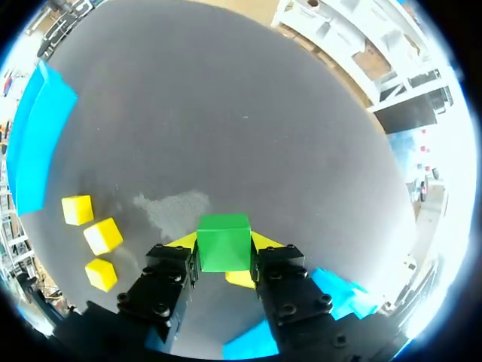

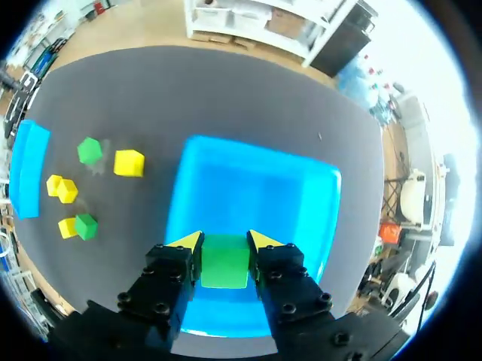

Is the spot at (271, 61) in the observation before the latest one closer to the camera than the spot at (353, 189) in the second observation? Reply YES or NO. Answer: YES
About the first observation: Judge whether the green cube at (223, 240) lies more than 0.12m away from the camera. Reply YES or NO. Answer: NO
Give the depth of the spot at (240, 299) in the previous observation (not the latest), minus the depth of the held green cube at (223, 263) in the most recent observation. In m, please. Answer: 0.053m
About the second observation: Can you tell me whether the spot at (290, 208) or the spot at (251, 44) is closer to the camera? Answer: the spot at (290, 208)
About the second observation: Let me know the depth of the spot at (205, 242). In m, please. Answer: around 0.100m
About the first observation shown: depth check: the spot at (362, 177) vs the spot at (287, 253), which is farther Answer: the spot at (362, 177)
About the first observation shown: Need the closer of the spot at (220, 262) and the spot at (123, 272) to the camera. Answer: the spot at (220, 262)
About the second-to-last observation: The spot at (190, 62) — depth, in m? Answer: around 0.131m
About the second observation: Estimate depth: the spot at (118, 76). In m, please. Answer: around 0.206m
